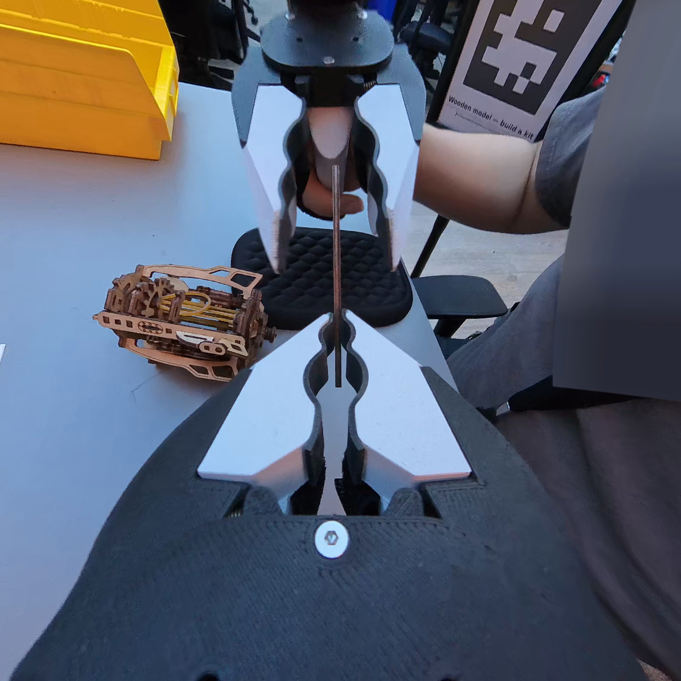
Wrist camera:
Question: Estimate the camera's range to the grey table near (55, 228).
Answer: about 26.2 cm

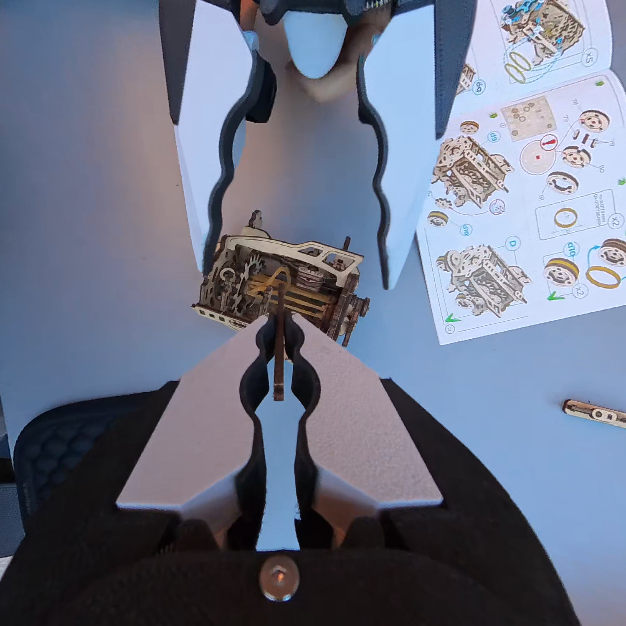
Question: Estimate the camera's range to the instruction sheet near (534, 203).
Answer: about 24.6 cm

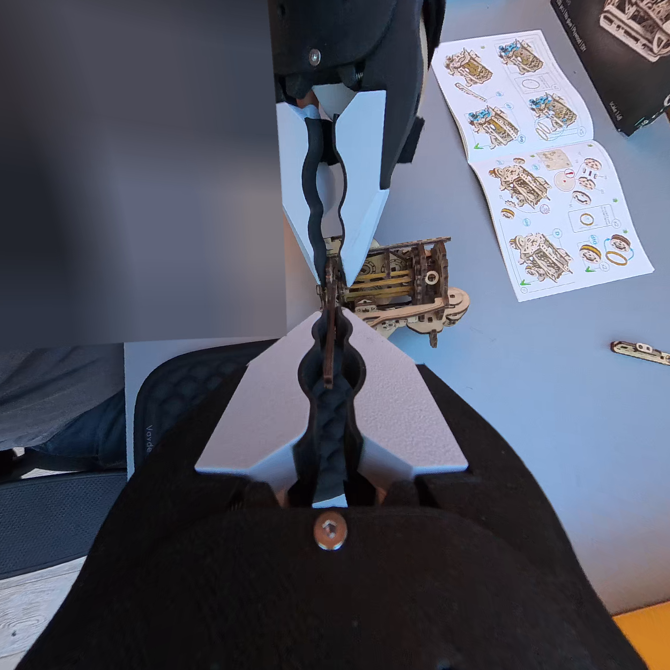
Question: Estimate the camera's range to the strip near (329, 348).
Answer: about 13.0 cm

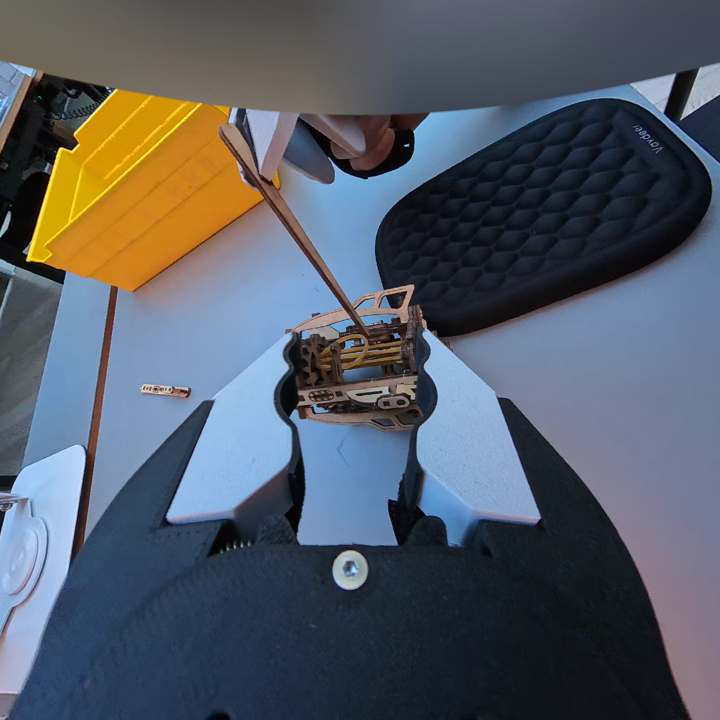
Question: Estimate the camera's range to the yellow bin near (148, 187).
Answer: about 29.8 cm

